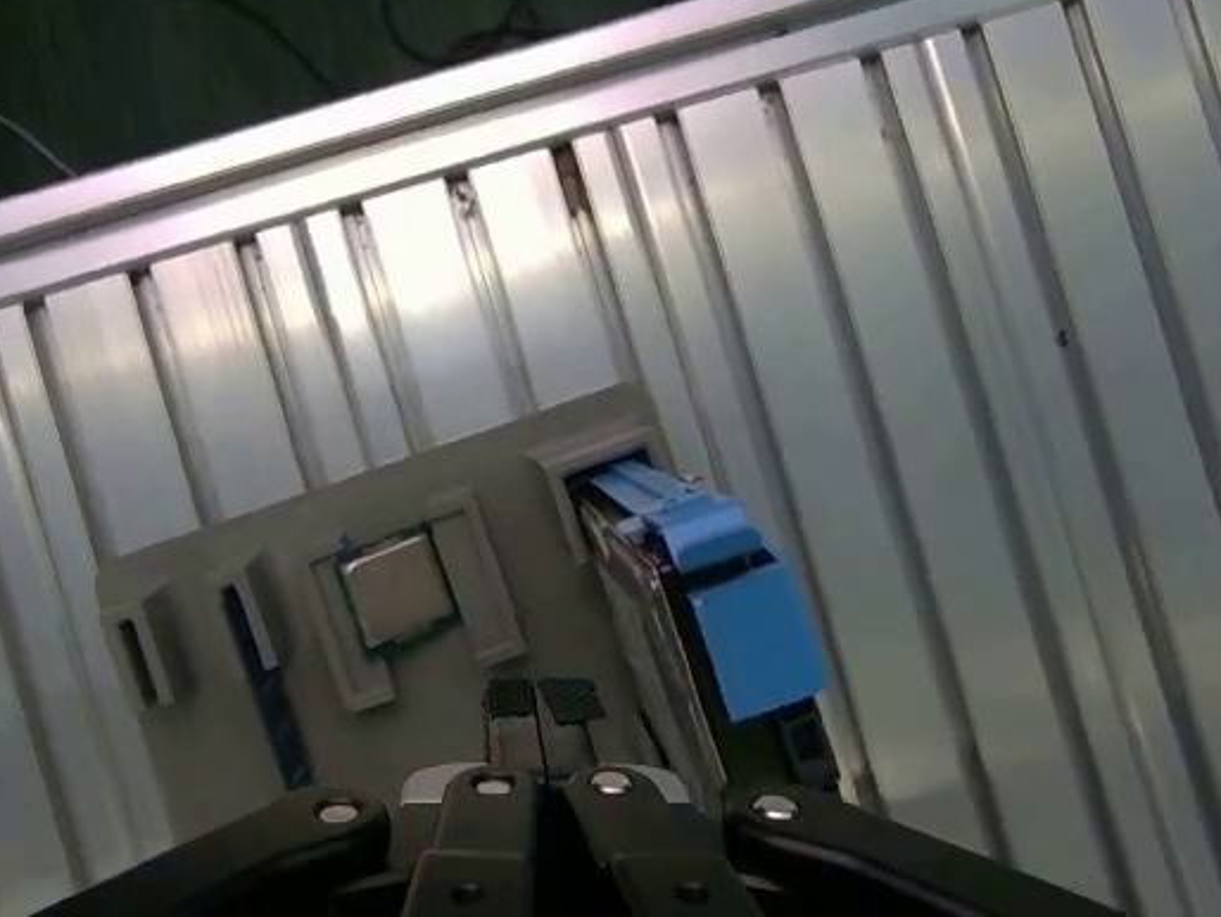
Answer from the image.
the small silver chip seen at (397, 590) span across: 3.3 centimeters.
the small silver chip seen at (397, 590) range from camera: 32.2 centimeters.
